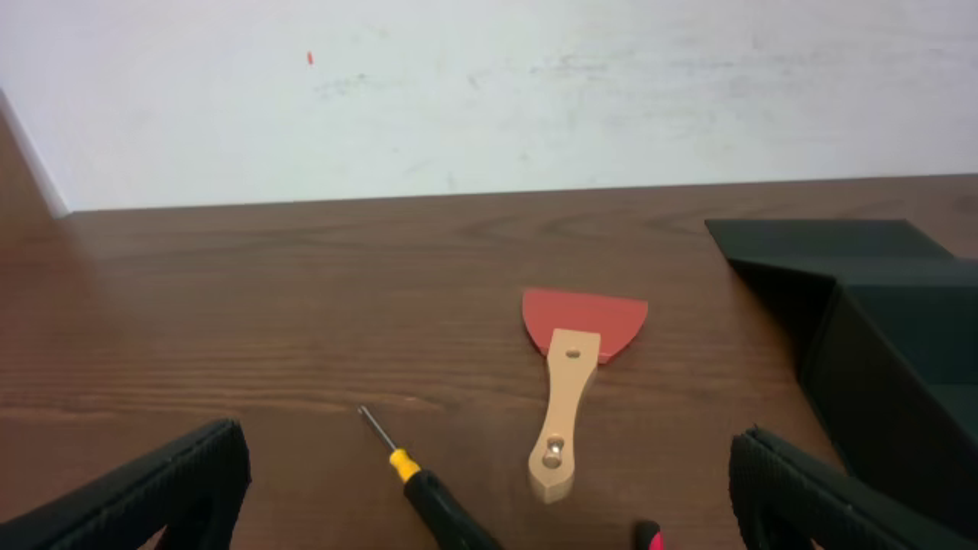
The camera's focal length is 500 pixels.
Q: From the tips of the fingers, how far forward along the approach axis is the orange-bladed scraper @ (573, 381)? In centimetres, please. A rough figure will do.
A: about 18 centimetres
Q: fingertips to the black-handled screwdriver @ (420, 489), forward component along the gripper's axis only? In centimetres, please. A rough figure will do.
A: about 11 centimetres
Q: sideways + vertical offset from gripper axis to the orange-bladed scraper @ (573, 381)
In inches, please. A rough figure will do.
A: 2 inches right / 5 inches down
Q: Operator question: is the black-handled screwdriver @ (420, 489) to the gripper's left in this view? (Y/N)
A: Y
